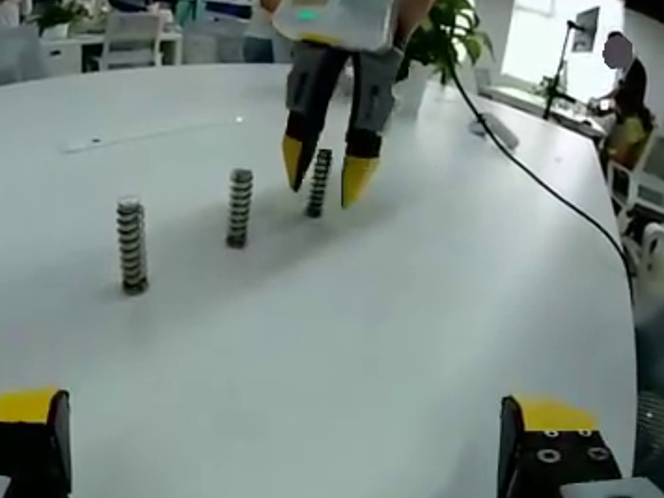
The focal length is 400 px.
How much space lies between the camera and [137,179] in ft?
1.107

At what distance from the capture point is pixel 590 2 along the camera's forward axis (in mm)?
3696

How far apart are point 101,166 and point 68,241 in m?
0.146

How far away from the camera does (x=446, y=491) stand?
144 millimetres

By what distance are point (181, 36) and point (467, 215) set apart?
9.111 feet

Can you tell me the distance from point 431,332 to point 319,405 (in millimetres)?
92

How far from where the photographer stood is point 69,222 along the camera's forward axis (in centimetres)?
25.5

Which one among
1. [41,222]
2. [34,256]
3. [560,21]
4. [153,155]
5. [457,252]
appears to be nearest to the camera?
[34,256]

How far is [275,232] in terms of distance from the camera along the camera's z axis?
303mm

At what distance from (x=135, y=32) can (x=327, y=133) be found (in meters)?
2.690

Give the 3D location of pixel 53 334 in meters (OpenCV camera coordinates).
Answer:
(-0.145, 0.049, 0.166)

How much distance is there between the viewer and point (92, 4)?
3289 millimetres

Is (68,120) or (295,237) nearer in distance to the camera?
(295,237)

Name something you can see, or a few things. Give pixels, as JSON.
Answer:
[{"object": "cable", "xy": [556, 194]}]

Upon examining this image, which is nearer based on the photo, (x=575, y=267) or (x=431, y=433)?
(x=431, y=433)

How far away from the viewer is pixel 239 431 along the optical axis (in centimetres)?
15.4

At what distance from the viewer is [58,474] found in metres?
0.061

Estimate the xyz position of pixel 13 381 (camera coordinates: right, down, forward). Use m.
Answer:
(-0.148, 0.068, 0.135)
